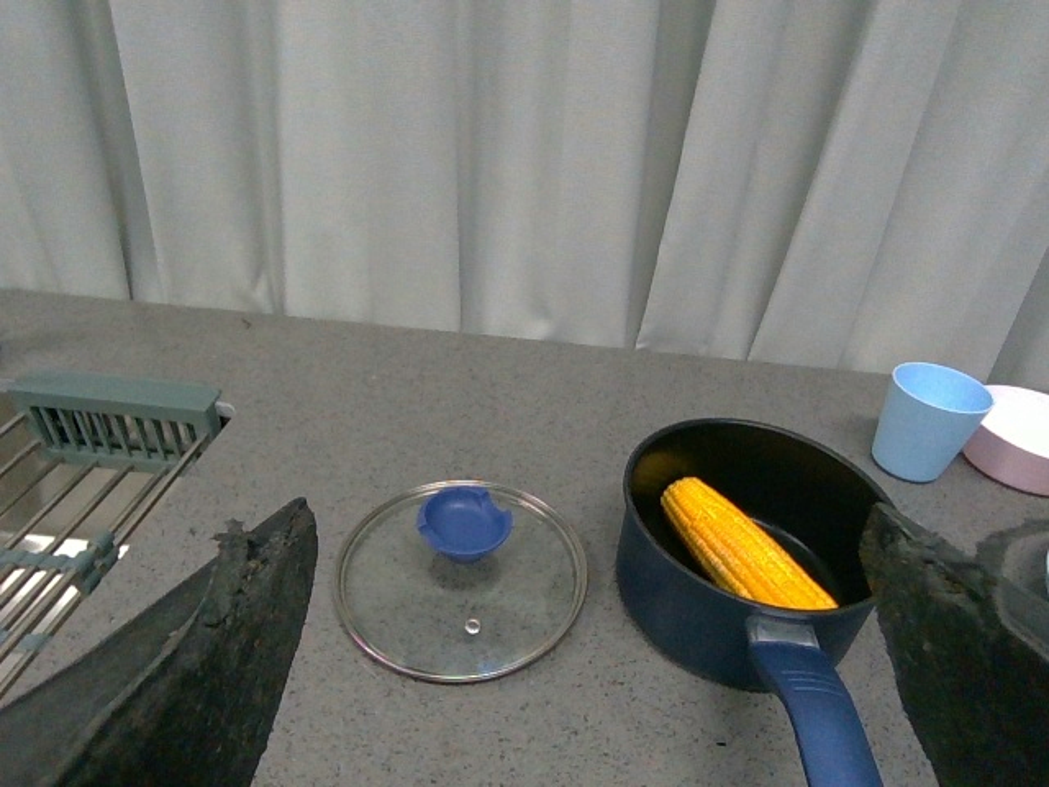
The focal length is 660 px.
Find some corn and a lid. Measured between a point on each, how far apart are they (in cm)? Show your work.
Corn: pixel (746, 541), depth ~ 40.1 cm
Lid: pixel (394, 599), depth ~ 42.5 cm
Difference in the image plane ~ 22.5 cm
Depth difference = 42.5 - 40.1 = 2.4 cm
Total distance = sqrt(difference in the image plane**2 + depth difference**2) = sqrt(22.5**2 + 2.4**2) = 22.6 cm
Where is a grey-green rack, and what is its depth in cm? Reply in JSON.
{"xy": [99, 435], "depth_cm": 63.3}
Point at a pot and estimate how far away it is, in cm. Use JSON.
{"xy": [689, 607], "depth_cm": 36.4}
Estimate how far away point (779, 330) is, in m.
0.699
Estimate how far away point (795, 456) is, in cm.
45.7
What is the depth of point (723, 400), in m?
0.655
